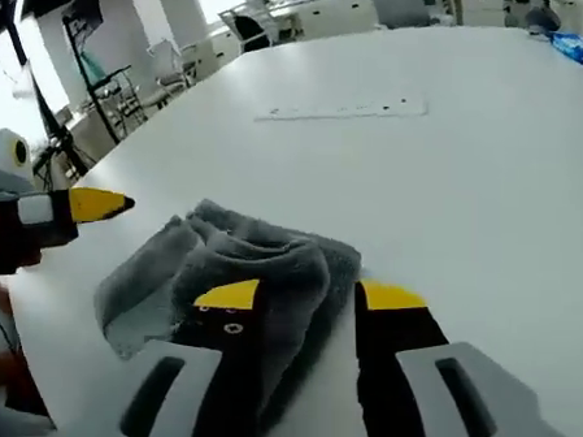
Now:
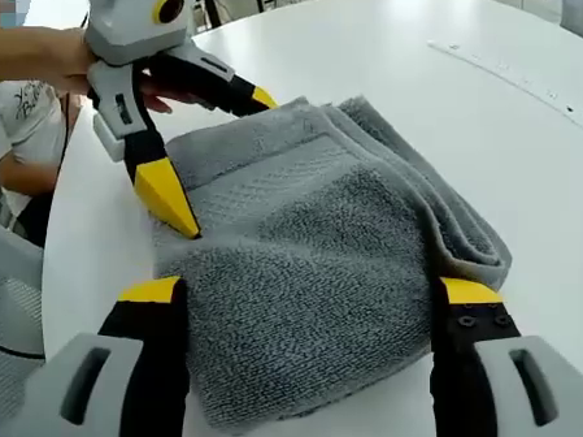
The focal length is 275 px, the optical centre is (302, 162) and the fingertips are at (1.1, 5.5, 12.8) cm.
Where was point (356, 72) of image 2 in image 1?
[208, 170]
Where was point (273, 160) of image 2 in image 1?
[174, 279]
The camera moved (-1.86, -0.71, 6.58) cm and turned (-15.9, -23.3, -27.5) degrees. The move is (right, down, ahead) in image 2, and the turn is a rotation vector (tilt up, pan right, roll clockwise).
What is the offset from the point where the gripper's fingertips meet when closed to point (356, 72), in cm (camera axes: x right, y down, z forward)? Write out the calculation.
Same point in image 1: (208, 170)
Lens distortion: too large to triangulate
Depth by eye ≈ 32.2 cm
Right of the camera ≈ 6.6 cm
Down from the camera ≈ -11.2 cm
Offset = (right, down, depth) − fingertips = (6.6, -11.2, 32.2) − (1.1, 5.5, 12.8) = (5.5, -16.7, 19.4) cm
If I closed now, would that point be between the fingertips? no
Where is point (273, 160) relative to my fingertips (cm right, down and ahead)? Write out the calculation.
Same point in image 1: (174, 279)
Lens distortion: too large to triangulate
Depth by eye ≈ 18.2 cm
Right of the camera = (x − centre x) × depth ÷ focal length = (273 − 302) × 18.2 ÷ 275 = -1.9 cm
Down from the camera = (y − centre y) × depth ÷ focal length = (160 − 162) × 18.2 ÷ 275 = -0.1 cm
Offset = (right, down, depth) − fingertips = (-1.9, -0.1, 18.2) − (1.1, 5.5, 12.8) = (-3.0, -5.6, 5.4) cm
If I closed now, would that point be between the fingertips? no
